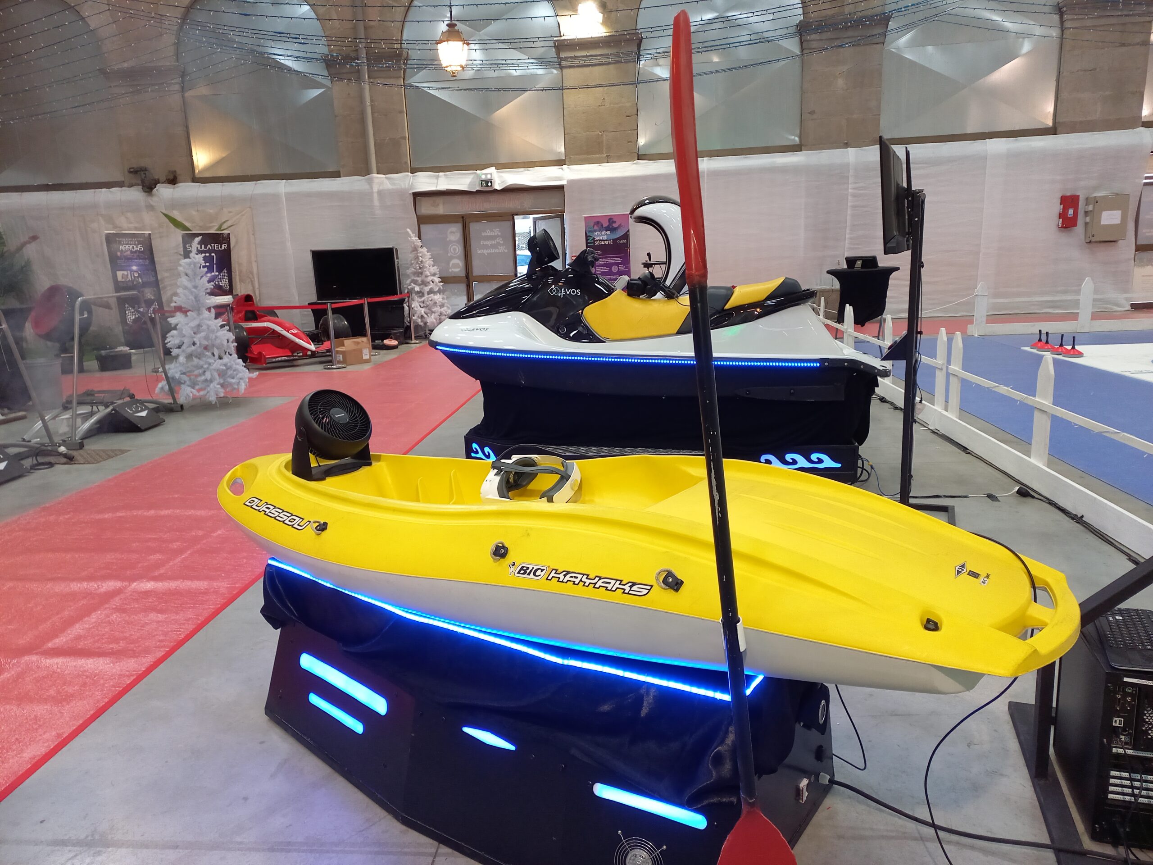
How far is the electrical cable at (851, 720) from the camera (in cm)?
230.0
